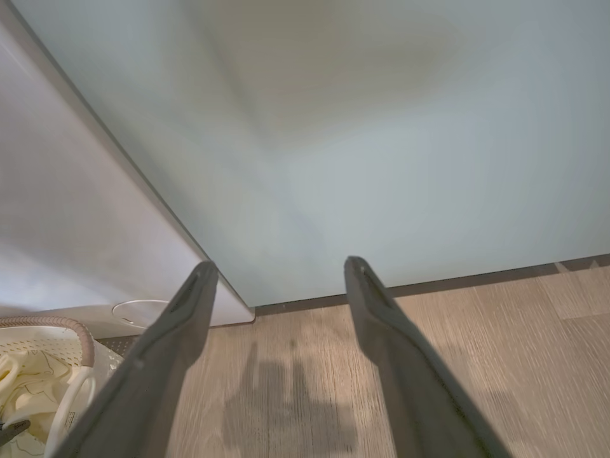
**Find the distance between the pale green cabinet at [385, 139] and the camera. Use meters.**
around 0.193 m

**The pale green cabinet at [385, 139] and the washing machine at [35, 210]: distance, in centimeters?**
around 25.1 cm

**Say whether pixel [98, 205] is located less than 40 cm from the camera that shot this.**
yes

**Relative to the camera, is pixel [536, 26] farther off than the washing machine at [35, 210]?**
no

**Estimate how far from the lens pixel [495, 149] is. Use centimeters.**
around 20.9 cm

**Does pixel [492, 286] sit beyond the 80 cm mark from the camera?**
no

